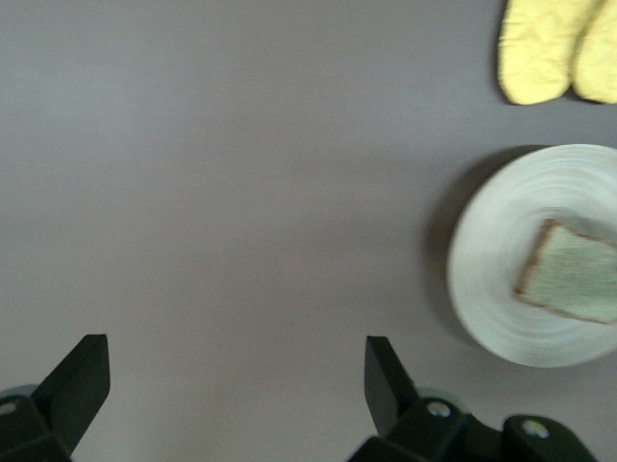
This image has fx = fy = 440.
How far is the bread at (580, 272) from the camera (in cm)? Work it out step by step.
Real size ≈ 11.1 cm
Opposite edges: (563, 314), (594, 239)
Size in the image = √((594 - 563)² + (314 - 239)²) = 81 px
Depth = focal length × real size / size in the image = 440 × 11.1 / 81 = 60.3 cm
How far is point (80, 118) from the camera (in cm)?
53.9
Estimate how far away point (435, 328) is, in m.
0.61
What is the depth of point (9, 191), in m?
0.55
